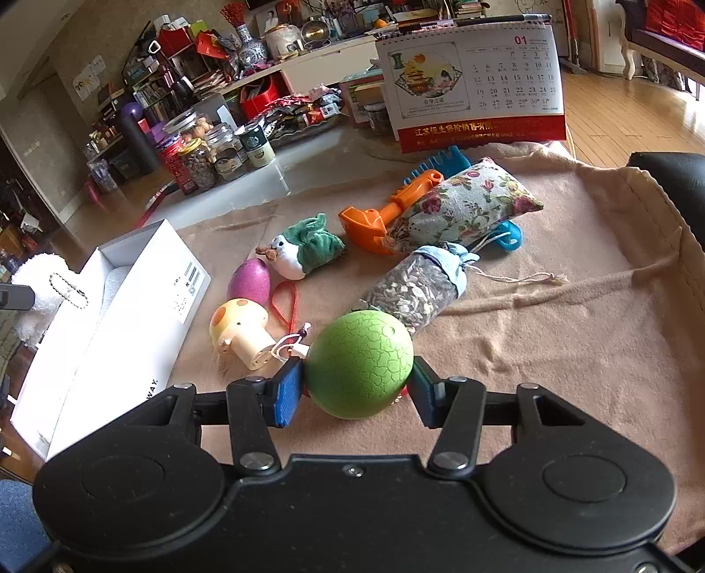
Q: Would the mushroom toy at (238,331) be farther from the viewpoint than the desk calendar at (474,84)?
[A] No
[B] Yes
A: [A] No
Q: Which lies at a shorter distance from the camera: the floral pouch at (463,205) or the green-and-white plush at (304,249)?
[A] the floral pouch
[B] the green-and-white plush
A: [A] the floral pouch
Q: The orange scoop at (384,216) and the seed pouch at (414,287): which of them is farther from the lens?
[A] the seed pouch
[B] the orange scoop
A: [B] the orange scoop
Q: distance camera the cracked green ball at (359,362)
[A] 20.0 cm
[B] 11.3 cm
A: [B] 11.3 cm
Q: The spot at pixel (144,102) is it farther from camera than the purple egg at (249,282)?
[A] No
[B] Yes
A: [B] Yes
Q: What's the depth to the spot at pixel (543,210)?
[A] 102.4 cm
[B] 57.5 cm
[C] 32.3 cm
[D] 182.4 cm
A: [C] 32.3 cm
